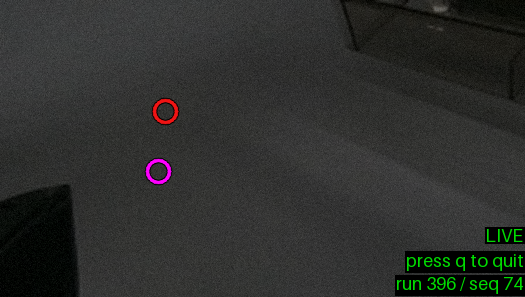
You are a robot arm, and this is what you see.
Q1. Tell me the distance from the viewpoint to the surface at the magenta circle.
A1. about 25.9 cm

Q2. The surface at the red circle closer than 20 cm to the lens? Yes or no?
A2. no

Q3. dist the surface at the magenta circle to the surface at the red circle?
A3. about 5.0 cm

